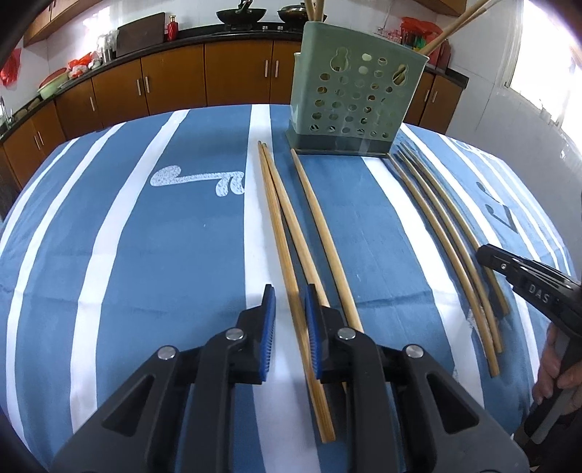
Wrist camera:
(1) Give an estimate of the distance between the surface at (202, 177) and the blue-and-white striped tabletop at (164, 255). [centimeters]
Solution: 8.7cm
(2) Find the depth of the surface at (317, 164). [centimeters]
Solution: 22.2cm
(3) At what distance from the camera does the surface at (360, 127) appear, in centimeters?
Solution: 21.6cm
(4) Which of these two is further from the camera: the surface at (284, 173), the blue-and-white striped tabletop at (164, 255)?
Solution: The surface at (284, 173)
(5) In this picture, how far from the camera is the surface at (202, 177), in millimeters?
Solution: 193mm
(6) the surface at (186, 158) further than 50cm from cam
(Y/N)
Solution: N
